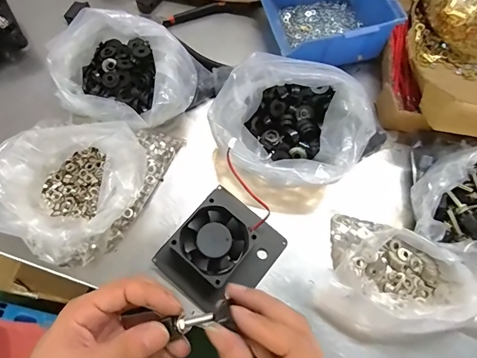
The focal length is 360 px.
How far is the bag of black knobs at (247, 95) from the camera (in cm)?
34.8
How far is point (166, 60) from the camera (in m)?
0.339
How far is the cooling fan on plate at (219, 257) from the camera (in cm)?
32.6
